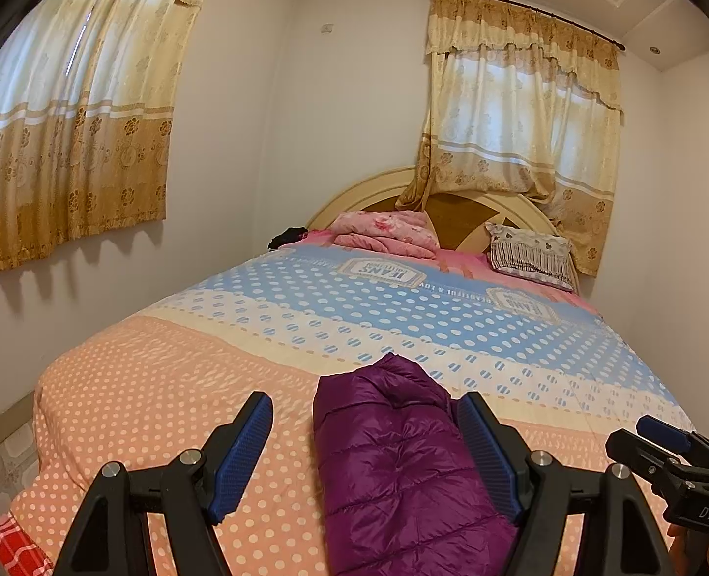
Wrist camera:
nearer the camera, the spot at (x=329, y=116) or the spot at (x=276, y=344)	The spot at (x=276, y=344)
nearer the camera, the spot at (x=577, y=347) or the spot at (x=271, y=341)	The spot at (x=271, y=341)
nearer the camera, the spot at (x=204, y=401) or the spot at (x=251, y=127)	The spot at (x=204, y=401)
